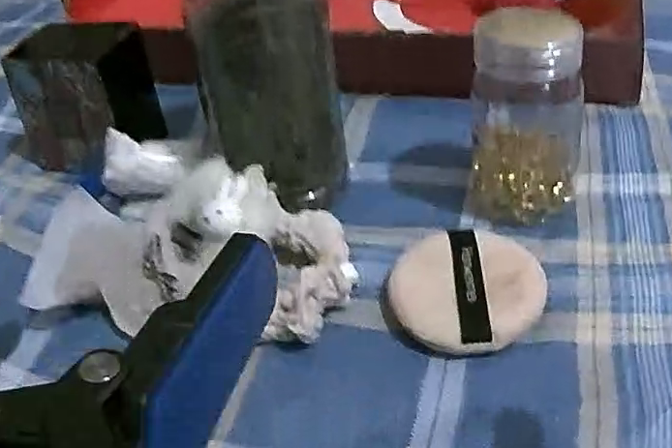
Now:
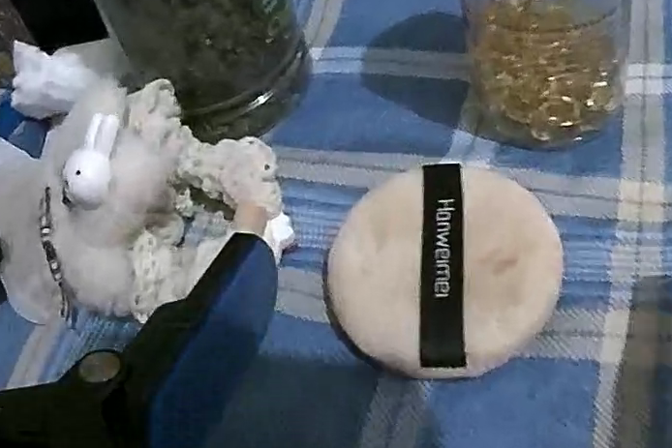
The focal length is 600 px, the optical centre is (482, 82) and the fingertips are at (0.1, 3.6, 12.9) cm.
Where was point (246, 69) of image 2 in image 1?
[312, 167]
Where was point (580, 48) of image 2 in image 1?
[550, 159]
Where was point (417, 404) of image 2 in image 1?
[458, 371]
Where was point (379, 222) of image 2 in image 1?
[422, 261]
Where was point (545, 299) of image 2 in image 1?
[538, 304]
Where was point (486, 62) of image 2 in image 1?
[486, 167]
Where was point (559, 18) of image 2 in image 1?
[536, 138]
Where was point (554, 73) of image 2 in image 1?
[533, 173]
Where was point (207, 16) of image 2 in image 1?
[293, 125]
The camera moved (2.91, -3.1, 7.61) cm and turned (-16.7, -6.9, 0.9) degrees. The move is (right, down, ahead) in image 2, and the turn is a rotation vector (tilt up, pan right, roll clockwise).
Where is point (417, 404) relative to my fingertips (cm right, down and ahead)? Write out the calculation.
In image 1: (458, 371)
Lens distortion: noticeable, but triangulation still works here
Without the rotation = (458, 371) rotated by (16.7, 6.9, -0.9) degrees = (533, 177)
Parallax in y = 177 - 404 = -227 px
Pixels from centre = 177 - 82 = 95 px
Depth = (focal length · move down - pixels from centre · move ahead) / parallax = (600 · (-3.1) - 95 · 7.61) / (-227) = (-1860 - 722.95) / (-227) = -2582.95 / (-227) = 11.4 cm
Right of the camera ≈ -1.4 cm
Down from the camera ≈ 6.9 cm
From the fingertips = (right, down, depth) - fingertips = (-1.4, 6.9, 11.4) - (0.1, 3.6, 12.9) = (-1.5, 3.3, -1.5) cm
Is that point where the fingertips would close? no
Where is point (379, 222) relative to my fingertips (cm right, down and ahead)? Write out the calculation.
In image 1: (422, 261)
Lens distortion: small
Without the rotation = (422, 261) rotated by (16.7, 6.9, -0.9) degrees = (497, 81)
Parallax in y = 81 - 222 = -141 px
Pixels from centre = 81 - 82 = -1 px
Depth = (focal length · move down - pixels from centre · move ahead) / parallax = (600 · (-3.1) - (-1) · 7.61) / (-141) = (-1860 - (-7.61)) / (-141) = -1852.39 / (-141) = 13.1 cm
Right of the camera ≈ -2.3 cm
Down from the camera ≈ 3.2 cm
From the fingertips = (right, down, depth) - fingertips = (-2.3, 3.2, 13.1) - (0.1, 3.6, 12.9) = (-2.4, -0.4, 0.2) cm
Is that point where the fingertips would close? maybe
